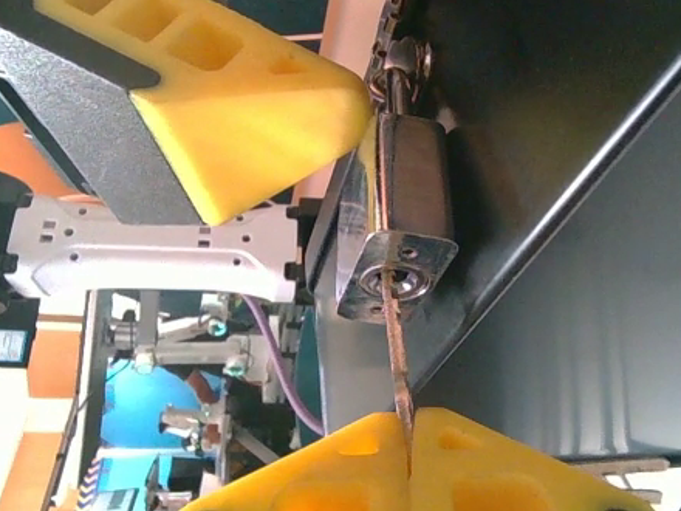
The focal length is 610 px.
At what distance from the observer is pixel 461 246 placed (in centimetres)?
11.2

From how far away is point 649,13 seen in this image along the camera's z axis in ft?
0.207

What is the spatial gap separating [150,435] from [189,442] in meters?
0.234

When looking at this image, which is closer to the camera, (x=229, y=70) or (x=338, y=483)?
(x=338, y=483)

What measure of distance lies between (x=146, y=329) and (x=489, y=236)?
100.2 centimetres

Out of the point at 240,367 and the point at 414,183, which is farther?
the point at 240,367

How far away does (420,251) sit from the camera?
10.7 cm

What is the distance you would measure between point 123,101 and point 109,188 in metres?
0.033

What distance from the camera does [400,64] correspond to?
0.414 feet

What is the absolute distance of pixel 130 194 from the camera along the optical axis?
12.9 cm

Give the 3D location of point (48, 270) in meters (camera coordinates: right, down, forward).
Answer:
(-0.201, 0.009, 0.441)

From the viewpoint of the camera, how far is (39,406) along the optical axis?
13.831 ft

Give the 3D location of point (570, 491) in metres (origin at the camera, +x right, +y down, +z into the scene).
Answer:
(0.025, 0.026, 0.066)

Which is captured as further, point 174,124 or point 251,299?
point 251,299

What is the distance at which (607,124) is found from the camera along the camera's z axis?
71mm

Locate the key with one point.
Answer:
(396,361)

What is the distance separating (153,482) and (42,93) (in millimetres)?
3737

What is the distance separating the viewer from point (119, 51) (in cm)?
10.2

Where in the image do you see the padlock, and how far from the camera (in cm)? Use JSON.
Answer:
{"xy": [403, 206], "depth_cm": 10.5}
